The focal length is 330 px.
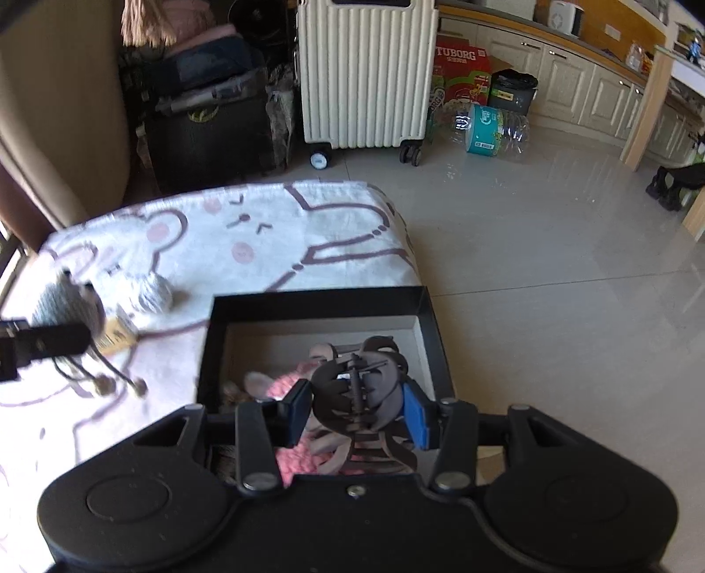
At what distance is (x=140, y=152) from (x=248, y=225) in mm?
588

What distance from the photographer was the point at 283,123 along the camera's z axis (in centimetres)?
75.5

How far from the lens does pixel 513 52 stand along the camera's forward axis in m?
0.982

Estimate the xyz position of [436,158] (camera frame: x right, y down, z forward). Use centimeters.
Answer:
(24.4, -46.3, 93.9)

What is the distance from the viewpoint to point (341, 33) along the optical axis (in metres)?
0.584

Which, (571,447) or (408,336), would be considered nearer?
(571,447)

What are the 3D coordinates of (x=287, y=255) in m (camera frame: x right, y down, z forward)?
(-0.092, -0.065, 0.414)

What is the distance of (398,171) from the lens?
0.880 meters

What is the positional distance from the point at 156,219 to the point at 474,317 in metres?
0.588

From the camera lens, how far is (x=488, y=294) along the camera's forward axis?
23.99 inches

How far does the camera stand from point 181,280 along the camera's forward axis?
0.386 meters

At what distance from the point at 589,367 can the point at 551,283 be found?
8.20 inches

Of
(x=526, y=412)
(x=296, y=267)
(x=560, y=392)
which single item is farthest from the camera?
(x=560, y=392)

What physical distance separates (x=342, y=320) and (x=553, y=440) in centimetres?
26.7

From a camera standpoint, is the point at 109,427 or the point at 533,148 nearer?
the point at 109,427

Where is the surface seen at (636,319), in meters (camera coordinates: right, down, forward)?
(0.667, 0.033, 0.579)

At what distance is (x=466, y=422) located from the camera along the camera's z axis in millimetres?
79

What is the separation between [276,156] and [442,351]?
2.491 ft

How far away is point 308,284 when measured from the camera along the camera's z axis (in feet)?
1.255

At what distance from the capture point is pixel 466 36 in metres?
0.937

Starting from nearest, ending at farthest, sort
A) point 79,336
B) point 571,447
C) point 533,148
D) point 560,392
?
point 571,447 → point 79,336 → point 560,392 → point 533,148

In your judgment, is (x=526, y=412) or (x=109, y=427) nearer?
(x=526, y=412)

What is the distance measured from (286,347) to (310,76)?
0.712 m
